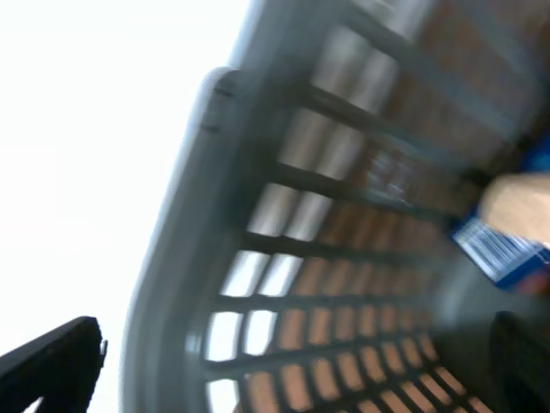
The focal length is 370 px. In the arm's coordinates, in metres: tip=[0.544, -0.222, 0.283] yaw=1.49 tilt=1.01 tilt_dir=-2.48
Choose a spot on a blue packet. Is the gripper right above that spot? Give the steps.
Blue packet: pixel (509, 257)
Going straight down, the gripper lands at: (533, 308)
Gap right in the picture: about 0.008 m, ignoring height (the point only appears left of the landing spot because of the viewpoint)
Gap up in the picture: about 0.031 m
Picture right, in the arm's axes = (cos(yaw), sin(yaw)) = (cos(1.49), sin(1.49)) = (0.081, 0.997)
Picture up, in the arm's axes = (-sin(yaw), cos(yaw)) = (-0.997, 0.081)
Move = gap right * picture right + gap up * picture up = 0.008 * (0.081, 0.997) + 0.031 * (-0.997, 0.081) = (-0.030, 0.010) m
New position = tip + move = (0.544, -0.222) + (-0.030, 0.010) = (0.514, -0.212) m
Length of the move = sqrt((-0.030)^2 + 0.010^2) = 0.032 m
Lined up (within 0.02 m)? 0.032 >= 0.02, so no
